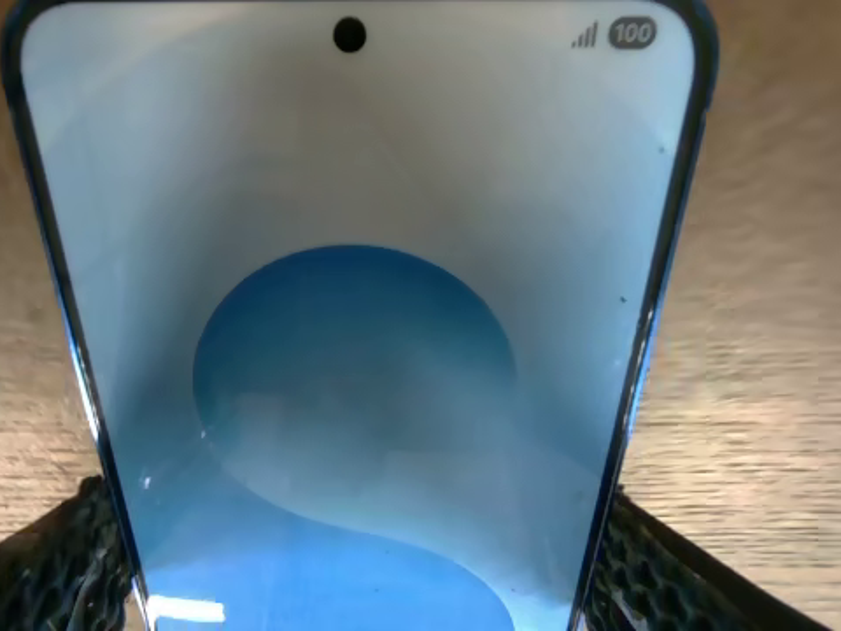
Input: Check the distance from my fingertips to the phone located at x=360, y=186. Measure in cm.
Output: roughly 5.6 cm
